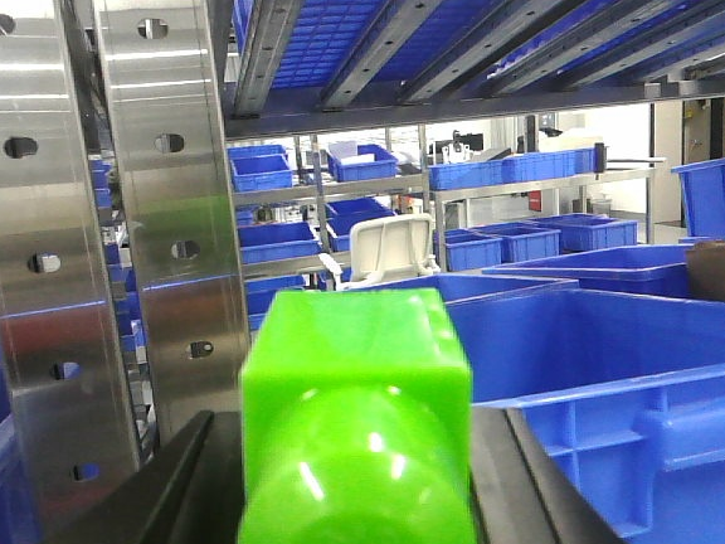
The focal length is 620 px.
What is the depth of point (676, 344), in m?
0.575
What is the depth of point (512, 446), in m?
0.100
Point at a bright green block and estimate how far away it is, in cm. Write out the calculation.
Pixel: (354, 413)
Edges: (243, 445), (470, 445)
Size in the image = 470 - 243 = 227 px
Actual size ≈ 3.1 cm
Distance from the camera = focal length * actual size / size in the image = 620 * 3.1 / 227 = 8.5 cm
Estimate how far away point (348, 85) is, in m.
0.904
